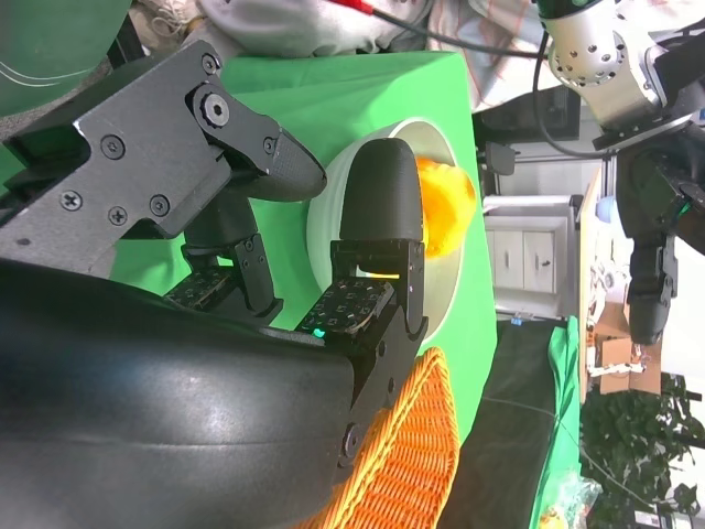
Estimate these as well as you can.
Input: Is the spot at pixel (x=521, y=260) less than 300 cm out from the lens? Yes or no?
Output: Yes
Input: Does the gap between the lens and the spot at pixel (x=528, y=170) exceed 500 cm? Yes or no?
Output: No
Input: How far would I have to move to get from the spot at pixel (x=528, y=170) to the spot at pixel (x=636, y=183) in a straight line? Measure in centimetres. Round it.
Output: Looks like 199 cm.
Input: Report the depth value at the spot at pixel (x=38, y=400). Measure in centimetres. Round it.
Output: 6 cm from the camera.
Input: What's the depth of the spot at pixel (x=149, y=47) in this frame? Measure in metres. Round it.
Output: 0.87 m from the camera.
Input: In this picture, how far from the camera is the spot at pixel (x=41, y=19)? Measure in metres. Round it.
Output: The spot at pixel (x=41, y=19) sits about 0.30 m away.
